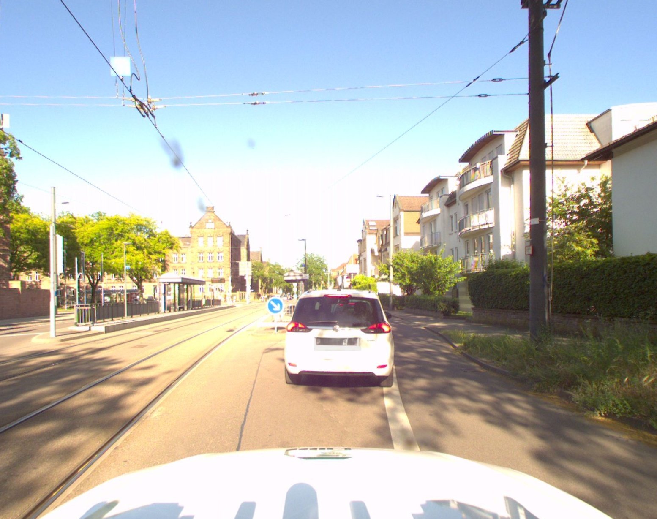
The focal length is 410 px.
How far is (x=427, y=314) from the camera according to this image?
25896 mm

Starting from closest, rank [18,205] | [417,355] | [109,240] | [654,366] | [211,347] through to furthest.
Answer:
[654,366]
[417,355]
[211,347]
[18,205]
[109,240]

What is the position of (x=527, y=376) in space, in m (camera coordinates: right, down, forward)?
(3.30, 1.94, 6.83)

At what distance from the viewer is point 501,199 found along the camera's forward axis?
25.5 m

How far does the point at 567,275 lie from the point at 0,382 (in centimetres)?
1436

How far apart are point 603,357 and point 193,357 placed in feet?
27.6

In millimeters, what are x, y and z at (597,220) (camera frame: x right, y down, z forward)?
(11219, -1559, 17831)

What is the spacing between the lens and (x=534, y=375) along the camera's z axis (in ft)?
22.0

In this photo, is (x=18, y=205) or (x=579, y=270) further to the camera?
(x=18, y=205)

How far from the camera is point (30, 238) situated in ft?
174

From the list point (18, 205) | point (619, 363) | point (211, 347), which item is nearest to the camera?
point (619, 363)

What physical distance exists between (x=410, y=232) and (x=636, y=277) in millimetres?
40552

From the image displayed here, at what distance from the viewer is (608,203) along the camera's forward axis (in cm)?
2031

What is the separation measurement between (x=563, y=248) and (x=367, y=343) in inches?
628

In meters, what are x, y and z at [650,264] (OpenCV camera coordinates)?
(7.37, 0.15, 9.75)

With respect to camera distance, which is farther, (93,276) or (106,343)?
(93,276)

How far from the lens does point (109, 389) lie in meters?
6.61

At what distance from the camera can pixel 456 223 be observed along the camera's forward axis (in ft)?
112

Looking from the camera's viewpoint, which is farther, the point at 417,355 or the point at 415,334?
the point at 415,334

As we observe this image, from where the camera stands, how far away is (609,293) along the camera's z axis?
35.7 feet

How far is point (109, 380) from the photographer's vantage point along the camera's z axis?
724 centimetres

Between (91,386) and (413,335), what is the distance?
35.3 feet

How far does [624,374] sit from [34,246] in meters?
63.2
